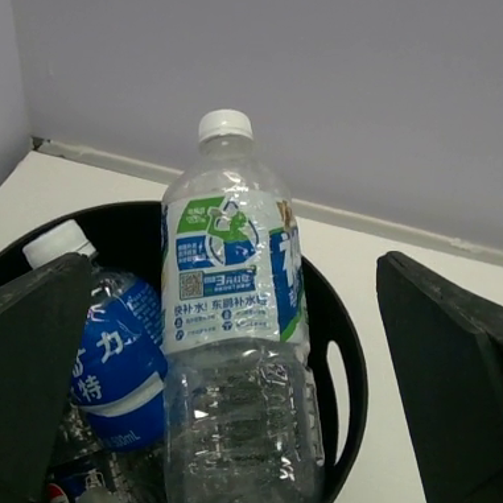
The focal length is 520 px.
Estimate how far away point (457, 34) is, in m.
0.550
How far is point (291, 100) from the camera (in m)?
0.635
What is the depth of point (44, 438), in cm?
11.7
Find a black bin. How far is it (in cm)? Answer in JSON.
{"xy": [123, 230], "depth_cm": 30.7}
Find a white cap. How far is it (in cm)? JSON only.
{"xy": [67, 238], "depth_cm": 26.4}
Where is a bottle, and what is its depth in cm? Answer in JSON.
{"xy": [243, 441], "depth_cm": 20.3}
